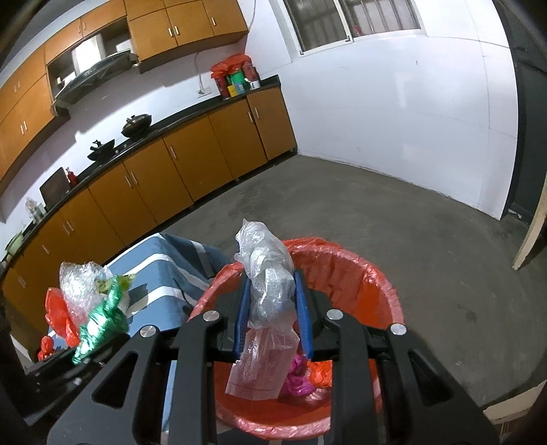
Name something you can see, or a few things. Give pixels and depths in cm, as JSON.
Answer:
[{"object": "bin", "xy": [382, 291], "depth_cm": 22.3}]

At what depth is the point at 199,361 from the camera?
5.0cm

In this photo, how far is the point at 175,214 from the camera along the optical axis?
5.538 feet

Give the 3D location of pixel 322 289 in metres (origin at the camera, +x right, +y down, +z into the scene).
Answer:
(0.085, 0.118, 0.352)

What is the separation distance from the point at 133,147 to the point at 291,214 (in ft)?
4.283

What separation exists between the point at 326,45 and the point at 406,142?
0.874 meters

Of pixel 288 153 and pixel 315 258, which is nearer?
pixel 315 258

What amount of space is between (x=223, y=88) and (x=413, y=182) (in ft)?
6.416

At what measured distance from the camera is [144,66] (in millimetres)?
1275

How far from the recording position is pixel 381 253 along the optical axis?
85.3cm

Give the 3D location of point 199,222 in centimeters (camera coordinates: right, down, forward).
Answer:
(-57.5, -0.1, 157.6)

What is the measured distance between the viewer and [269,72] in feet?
5.520

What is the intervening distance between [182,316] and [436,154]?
1.345 meters

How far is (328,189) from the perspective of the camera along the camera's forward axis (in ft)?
4.642

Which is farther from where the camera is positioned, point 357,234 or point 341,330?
point 357,234

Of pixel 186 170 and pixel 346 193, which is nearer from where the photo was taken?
pixel 346 193

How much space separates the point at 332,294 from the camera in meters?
0.346

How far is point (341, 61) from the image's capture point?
3.446ft
